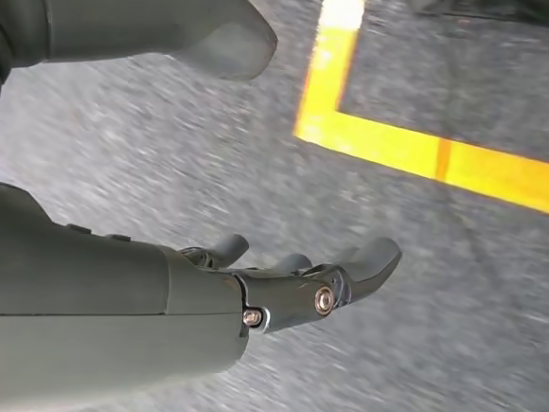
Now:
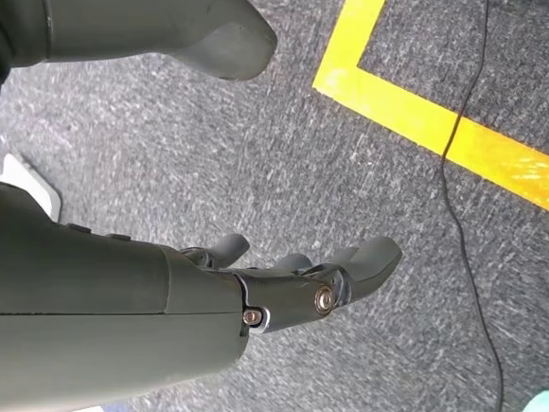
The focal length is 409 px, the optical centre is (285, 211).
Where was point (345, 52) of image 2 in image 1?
[321, 100]
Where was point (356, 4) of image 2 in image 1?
[324, 55]
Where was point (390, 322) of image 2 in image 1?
[415, 357]
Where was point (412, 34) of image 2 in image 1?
[381, 73]
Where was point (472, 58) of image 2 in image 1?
[441, 84]
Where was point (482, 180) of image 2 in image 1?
[476, 195]
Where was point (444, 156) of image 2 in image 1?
[435, 179]
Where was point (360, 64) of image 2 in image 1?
[337, 108]
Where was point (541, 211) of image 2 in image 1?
[540, 214]
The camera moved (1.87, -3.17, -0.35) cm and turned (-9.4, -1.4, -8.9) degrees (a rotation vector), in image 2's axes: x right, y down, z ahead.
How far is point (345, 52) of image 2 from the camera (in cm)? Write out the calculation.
Same point in image 1: (321, 100)
Lens distortion: small
Corrected for the turn = (321, 100) rotated by (9.4, 1.4, 8.9) degrees = (357, 32)
Shift in y = 32 − 52 = -20 px
Pixels from centre = 32 − 211 = -179 px
Depth = (focal length × move down − pixels from centre × move ahead) ÷ shift = (409 × (-3.17) − (-179) × (-0.35)) ÷ (-20) = (-1296.53 − 62.65) ÷ (-20) = -1359.18 ÷ (-20) = 68.0 cm
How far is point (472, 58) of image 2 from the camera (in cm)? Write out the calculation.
Same point in image 1: (441, 84)
Lens distortion: small
Corrected for the turn = (441, 84) rotated by (9.4, 1.4, 8.9) degrees = (487, 34)
Shift in y = 34 − 58 = -24 px
Pixels from centre = 34 − 211 = -177 px
Depth = (focal length × move down − pixels from centre × move ahead) ÷ shift = (409 × (-3.17) − (-177) × (-0.35)) ÷ (-24) = (-1296.53 − 61.95) ÷ (-24) = -1358.48 ÷ (-24) = 56.6 cm
